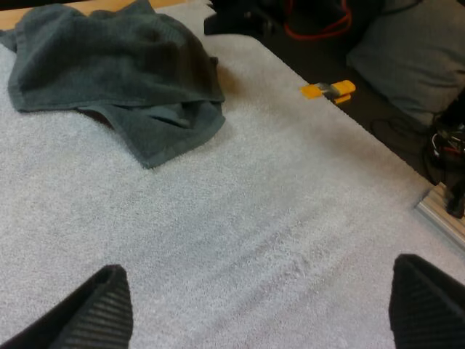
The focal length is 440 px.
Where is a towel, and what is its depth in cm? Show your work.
Pixel: (116, 73)
Opposite edges: (8, 91), (217, 80)
Span in the image = sqrt((217 - 8)^2 + (91 - 80)^2) = 209 px
Physical span ≈ 27.5 cm
Distance = focal length * physical span / span in the image = 440 * 27.5 / 209 = 57.9 cm
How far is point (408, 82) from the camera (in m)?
1.323
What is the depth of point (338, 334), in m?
0.457
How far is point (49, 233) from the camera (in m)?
0.427
